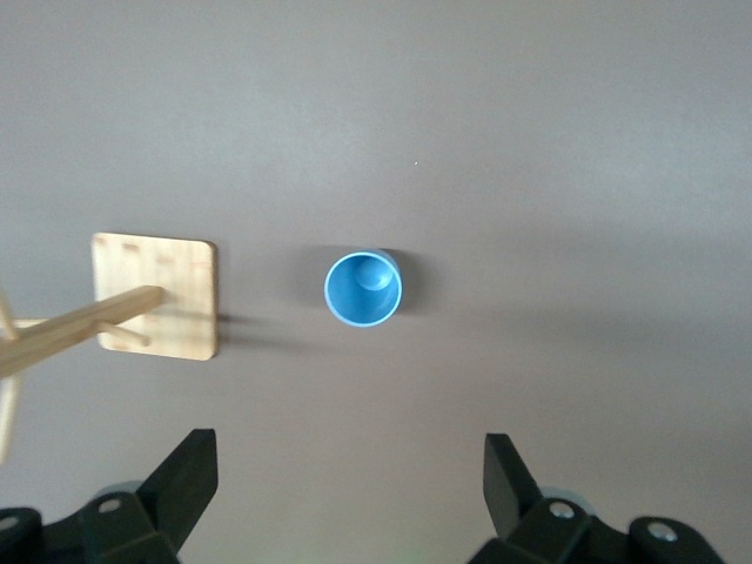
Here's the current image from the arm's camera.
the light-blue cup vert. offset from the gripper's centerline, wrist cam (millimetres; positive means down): -34
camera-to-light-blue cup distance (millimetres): 564
